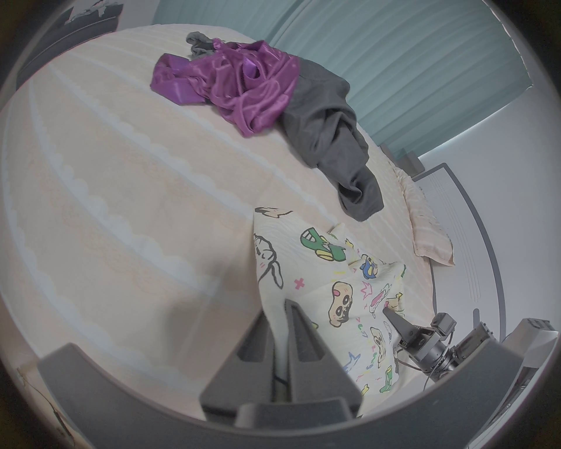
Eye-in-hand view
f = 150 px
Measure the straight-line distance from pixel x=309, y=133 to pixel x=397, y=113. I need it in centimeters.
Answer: 154.1 cm
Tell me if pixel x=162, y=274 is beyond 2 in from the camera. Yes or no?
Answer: Yes
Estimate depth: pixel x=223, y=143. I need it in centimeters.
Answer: 16.4 cm
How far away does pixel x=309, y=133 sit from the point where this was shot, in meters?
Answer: 0.192 m
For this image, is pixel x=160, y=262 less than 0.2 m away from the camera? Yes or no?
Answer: Yes
